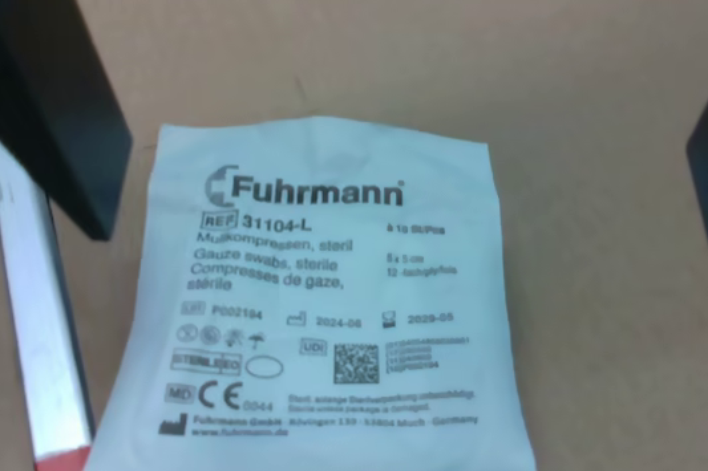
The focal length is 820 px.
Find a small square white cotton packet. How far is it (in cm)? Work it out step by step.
Pixel: (316, 380)
Endpoints: (133, 326), (506, 322)
Size in pixels = sqrt((506 - 133)^2 + (326 - 322)^2) = 373 px
Actual size: about 6.8 cm
Depth = focal length * actual size / size in pixels = 820 * 6.8 / 373 = 14.9 cm
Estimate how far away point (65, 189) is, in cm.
10.2
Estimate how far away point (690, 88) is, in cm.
24.2
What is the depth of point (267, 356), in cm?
14.6
